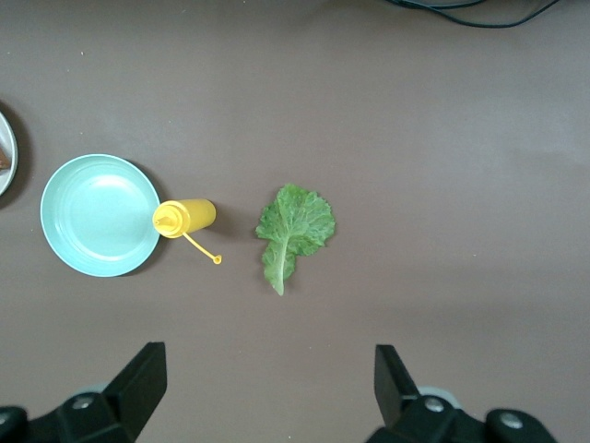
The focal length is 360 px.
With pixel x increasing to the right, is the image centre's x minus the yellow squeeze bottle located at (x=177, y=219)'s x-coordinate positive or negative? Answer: Positive
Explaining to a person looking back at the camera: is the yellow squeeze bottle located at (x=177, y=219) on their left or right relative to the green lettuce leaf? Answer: Right
